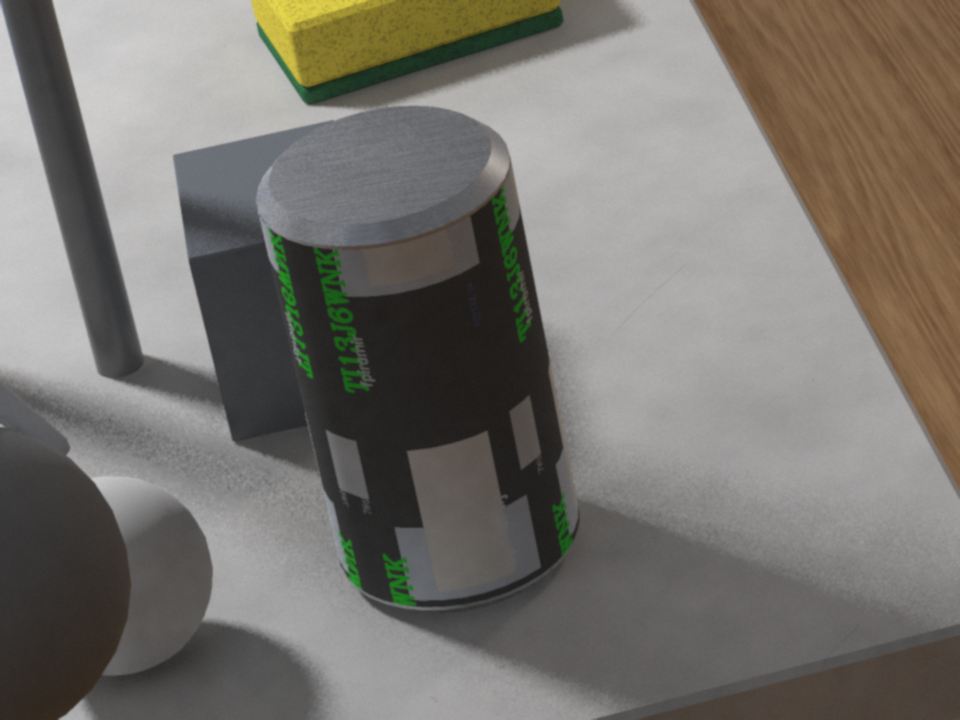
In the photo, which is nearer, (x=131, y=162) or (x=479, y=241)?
(x=479, y=241)

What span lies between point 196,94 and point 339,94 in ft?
0.168

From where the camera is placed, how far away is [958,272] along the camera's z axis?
101.85 inches

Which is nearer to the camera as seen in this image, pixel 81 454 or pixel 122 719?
pixel 122 719

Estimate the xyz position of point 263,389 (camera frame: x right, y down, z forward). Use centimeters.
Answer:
(-6.1, 0.8, 120.3)

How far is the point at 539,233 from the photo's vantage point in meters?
1.280

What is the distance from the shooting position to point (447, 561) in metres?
1.110

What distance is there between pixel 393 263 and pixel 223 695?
0.131 m

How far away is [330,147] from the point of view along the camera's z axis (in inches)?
43.09

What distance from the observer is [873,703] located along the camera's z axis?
108.7cm

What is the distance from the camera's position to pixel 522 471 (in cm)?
110.5

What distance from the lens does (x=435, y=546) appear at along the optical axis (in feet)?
3.633

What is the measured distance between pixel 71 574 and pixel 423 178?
0.362m

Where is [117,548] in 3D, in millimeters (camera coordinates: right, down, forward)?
(-63, 33, 738)

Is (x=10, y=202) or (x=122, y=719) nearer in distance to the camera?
(x=122, y=719)

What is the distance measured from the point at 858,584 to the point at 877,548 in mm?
16

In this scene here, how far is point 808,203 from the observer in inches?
105.71
